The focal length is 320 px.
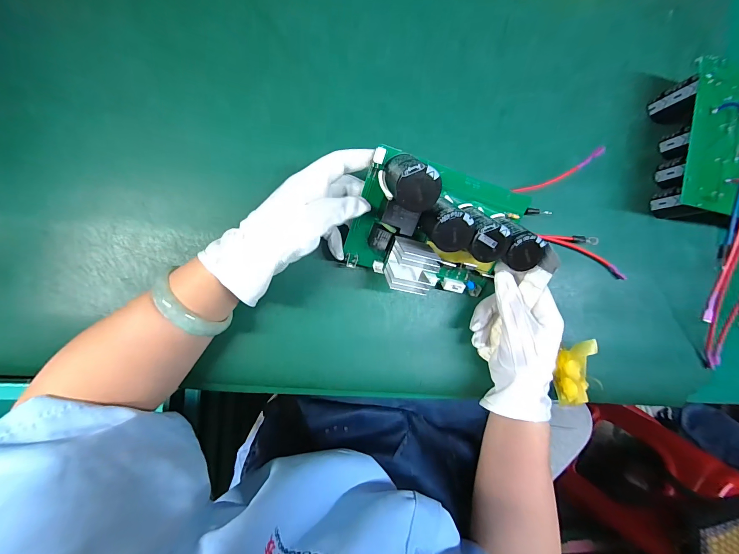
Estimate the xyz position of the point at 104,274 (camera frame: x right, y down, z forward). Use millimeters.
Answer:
(-245, -2, 297)

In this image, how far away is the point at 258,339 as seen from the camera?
32.2 cm

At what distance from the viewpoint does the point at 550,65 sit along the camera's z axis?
367mm

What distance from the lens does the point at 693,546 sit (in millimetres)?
673

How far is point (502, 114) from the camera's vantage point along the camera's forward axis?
14.07 inches

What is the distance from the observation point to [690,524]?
677 millimetres

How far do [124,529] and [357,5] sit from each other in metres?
0.460

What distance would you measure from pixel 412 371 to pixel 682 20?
52.5 cm

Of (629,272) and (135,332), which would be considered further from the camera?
(629,272)

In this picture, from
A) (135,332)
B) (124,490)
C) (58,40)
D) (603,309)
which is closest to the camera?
(124,490)

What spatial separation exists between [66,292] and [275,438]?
0.921 ft

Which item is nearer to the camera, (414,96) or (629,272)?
(414,96)

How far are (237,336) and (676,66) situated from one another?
1.897 ft

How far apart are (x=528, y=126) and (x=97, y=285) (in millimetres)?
470

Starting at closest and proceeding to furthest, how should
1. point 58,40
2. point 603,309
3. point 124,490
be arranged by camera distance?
point 124,490 → point 58,40 → point 603,309

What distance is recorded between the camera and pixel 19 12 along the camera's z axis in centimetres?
28.5

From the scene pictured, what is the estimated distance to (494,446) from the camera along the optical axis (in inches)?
13.10

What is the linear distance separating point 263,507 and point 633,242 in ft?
1.534

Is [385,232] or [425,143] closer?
[385,232]

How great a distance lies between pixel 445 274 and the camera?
1.091 ft

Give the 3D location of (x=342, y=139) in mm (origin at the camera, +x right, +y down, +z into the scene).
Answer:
(-28, -144, 335)

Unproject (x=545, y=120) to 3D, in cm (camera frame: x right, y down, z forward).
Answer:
(20.1, -17.8, 36.6)

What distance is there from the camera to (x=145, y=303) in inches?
9.65
